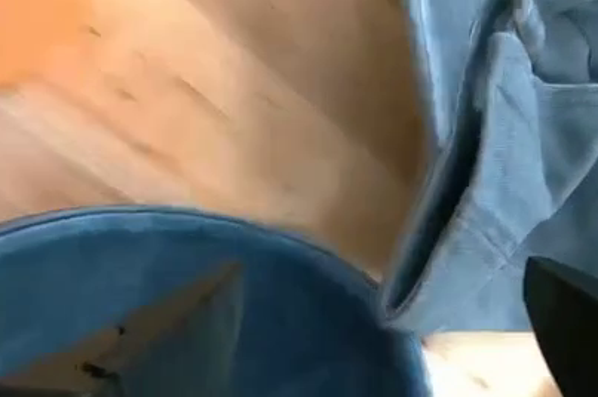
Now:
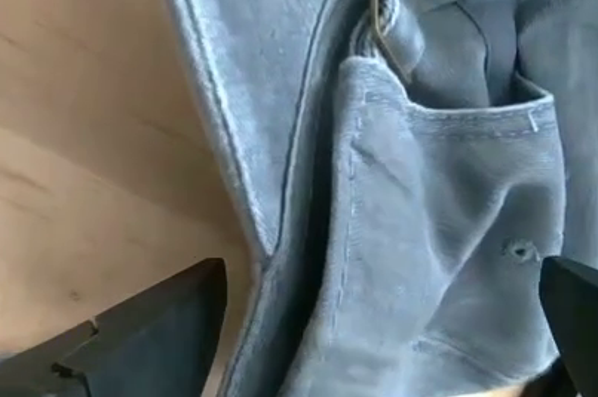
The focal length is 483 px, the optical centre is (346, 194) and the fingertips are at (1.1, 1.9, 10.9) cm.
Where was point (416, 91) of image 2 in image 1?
[537, 63]
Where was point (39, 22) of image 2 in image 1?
[299, 9]
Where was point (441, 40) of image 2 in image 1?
[555, 41]
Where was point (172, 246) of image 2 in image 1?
[349, 165]
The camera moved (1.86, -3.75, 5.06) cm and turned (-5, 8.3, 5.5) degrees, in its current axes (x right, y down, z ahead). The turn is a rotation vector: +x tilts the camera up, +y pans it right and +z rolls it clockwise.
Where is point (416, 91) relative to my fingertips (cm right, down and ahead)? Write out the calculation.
Match in image 1: (537, 63)
Lens distortion: small
Corrected for the turn = (537, 63) rotated by (5, -8.3, -5.5) degrees = (449, 9)
Shift in y = 9 - 91 = -82 px
Pixels from centre = 9 - 194 = -185 px
Depth = (focal length * move down - pixels from centre * move ahead) / shift = (483 * (-3.75) - (-185) * 5.06) / (-82) = (-1811.25 - (-936.1)) / (-82) = -875.15 / (-82) = 10.7 cm
Right of the camera = (x - centre x) * depth / focal length = (416 - 346) * 10.7 / 483 = 1.6 cm
Down from the camera = (y - centre y) * depth / focal length = (91 - 194) * 10.7 / 483 = -2.3 cm
Offset = (right, down, depth) - fingertips = (1.6, -2.3, 10.7) - (1.1, 1.9, 10.9) = (0.5, -4.2, -0.2) cm
Between the fingers? no
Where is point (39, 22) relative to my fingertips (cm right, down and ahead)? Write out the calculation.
Match in image 1: (299, 9)
Lens distortion: small
Corrected for the turn = (299, 9) rotated by (5, -8.3, -5.5) degrees = (203, -38)
Shift in x = 203 - 39 = 164 px
Pixels from centre = 203 - 346 = -143 px
Depth = (focal length * move right - pixels from centre * move ahead) / shift = (483 * 1.86 - (-143) * 5.06) / 164 = (898.38 - (-723.58)) / 164 = 1621.96 / 164 = 9.9 cm
Right of the camera = (x - centre x) * depth / focal length = (39 - 346) * 9.9 / 483 = -6.3 cm
Down from the camera = (y - centre y) * depth / focal length = (22 - 194) * 9.9 / 483 = -3.5 cm
Offset = (right, down, depth) - fingertips = (-6.3, -3.5, 9.9) - (1.1, 1.9, 10.9) = (-7.4, -5.4, -1.0) cm
Between the fingers? no
